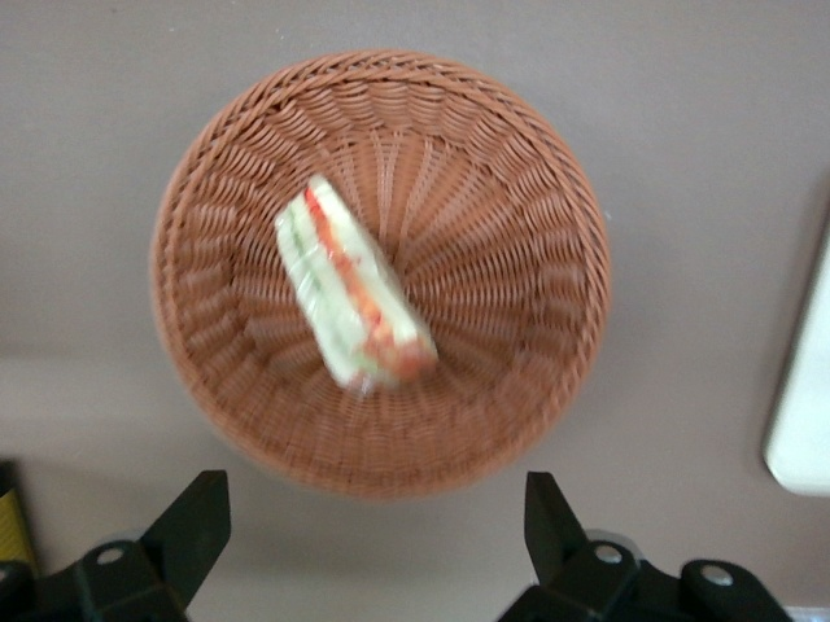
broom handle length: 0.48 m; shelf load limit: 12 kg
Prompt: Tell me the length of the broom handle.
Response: 0.48 m

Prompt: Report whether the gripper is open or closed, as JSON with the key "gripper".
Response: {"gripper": "open"}

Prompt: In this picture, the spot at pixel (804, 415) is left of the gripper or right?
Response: right

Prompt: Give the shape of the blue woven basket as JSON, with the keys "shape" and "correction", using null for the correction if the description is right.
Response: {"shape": "round", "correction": "The woven basket is brown, not blue."}

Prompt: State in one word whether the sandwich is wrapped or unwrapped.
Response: Wrapped

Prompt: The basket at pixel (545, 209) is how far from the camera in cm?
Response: 32.7

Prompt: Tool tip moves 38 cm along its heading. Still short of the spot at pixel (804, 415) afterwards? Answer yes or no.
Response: no

